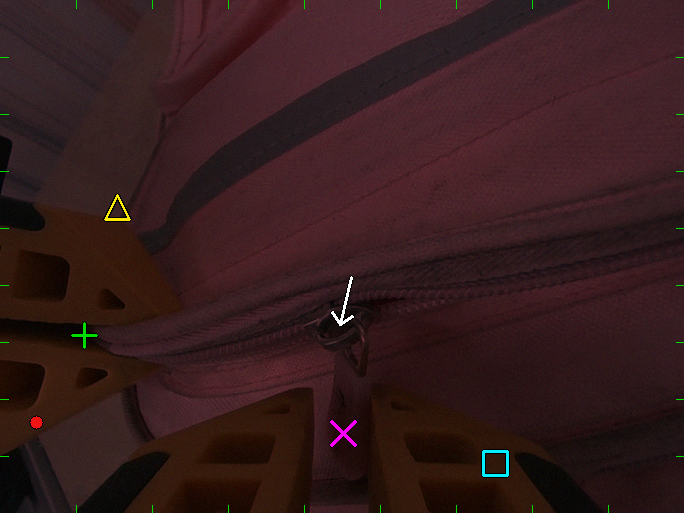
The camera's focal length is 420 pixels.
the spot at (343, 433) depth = 81 mm
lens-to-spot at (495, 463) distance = 61 mm
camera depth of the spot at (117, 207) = 437 mm
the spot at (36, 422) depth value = 95 mm
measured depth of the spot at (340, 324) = 84 mm
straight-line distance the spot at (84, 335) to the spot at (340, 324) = 67 mm
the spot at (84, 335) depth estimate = 104 mm
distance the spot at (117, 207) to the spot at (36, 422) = 388 mm
